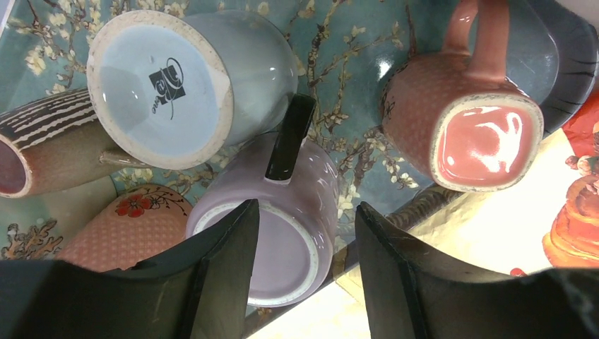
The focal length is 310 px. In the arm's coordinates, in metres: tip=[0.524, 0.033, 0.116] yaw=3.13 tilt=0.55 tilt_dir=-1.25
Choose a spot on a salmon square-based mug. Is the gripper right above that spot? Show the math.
Salmon square-based mug: pixel (469, 123)
Going straight down, the gripper lands at: (305, 207)
Offset right in the picture ≈ 0.067 m
Offset up in the picture ≈ 0.045 m
Picture right, in the arm's axes = (cos(yaw), sin(yaw)) = (cos(3.13), sin(3.13)) = (-1.000, 0.012)
Picture up, in the arm's axes = (-sin(yaw), cos(yaw)) = (-0.012, -1.000)
Move = offset right × picture right + offset up × picture up = 0.067 × (-1.000, 0.012) + 0.045 × (-0.012, -1.000) = (-0.068, -0.044) m
Goal = tip + move = (0.524, 0.033) + (-0.068, -0.044) = (0.456, -0.011) m
Distance to move = √((-0.068)² + (-0.044)²) = 0.081 m
Lined up (within 0.02 m)? 0.081 ≥ 0.02, so no
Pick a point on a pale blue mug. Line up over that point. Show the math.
Pale blue mug: pixel (162, 87)
Going straight down, the gripper lands at: (305, 207)
Offset right in the picture ≈ -0.063 m
Offset up in the picture ≈ 0.056 m
Picture right, in the arm's axes = (cos(yaw), sin(yaw)) = (cos(3.13), sin(3.13)) = (-1.000, 0.012)
Picture up, in the arm's axes = (-sin(yaw), cos(yaw)) = (-0.012, -1.000)
Move = offset right × picture right + offset up × picture up = -0.063 × (-1.000, 0.012) + 0.056 × (-0.012, -1.000) = (0.062, -0.057) m
Goal = tip + move = (0.524, 0.033) + (0.062, -0.057) = (0.586, -0.024) m
Distance to move = √(0.062² + (-0.057)²) = 0.084 m
Lined up before the move (within 0.02 m)? 0.084 ≥ 0.02, so no
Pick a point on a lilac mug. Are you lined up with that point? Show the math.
Lilac mug: pixel (291, 247)
Going straight down, the gripper lands at: (305, 207)
Offset right in the picture ≈ -0.007 m
Offset up in the picture ≈ -0.022 m
Picture right, in the arm's axes = (cos(yaw), sin(yaw)) = (cos(3.13), sin(3.13)) = (-1.000, 0.012)
Picture up, in the arm's axes = (-sin(yaw), cos(yaw)) = (-0.012, -1.000)
Move = offset right × picture right + offset up × picture up = -0.007 × (-1.000, 0.012) + (-0.022) × (-0.012, -1.000) = (0.007, 0.022) m
Goal = tip + move = (0.524, 0.033) + (0.007, 0.022) = (0.531, 0.055) m
Distance to move = √(0.007² + 0.022²) = 0.023 m
Lined up (within 0.02 m)? 0.023 ≥ 0.02, so no
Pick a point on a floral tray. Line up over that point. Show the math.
Floral tray: pixel (346, 63)
Going straight down, the gripper lands at: (305, 207)
Offset right in the picture ≈ 0.011 m
Offset up in the picture ≈ 0.065 m
Picture right, in the arm's axes = (cos(yaw), sin(yaw)) = (cos(3.13), sin(3.13)) = (-1.000, 0.012)
Picture up, in the arm's axes = (-sin(yaw), cos(yaw)) = (-0.012, -1.000)
Move = offset right × picture right + offset up × picture up = 0.011 × (-1.000, 0.012) + 0.065 × (-0.012, -1.000) = (-0.012, -0.065) m
Goal = tip + move = (0.524, 0.033) + (-0.012, -0.065) = (0.512, -0.032) m
Distance to move = √((-0.012)² + (-0.065)²) = 0.066 m
Lined up before the move (within 0.02 m)? 0.066 ≥ 0.02, so no
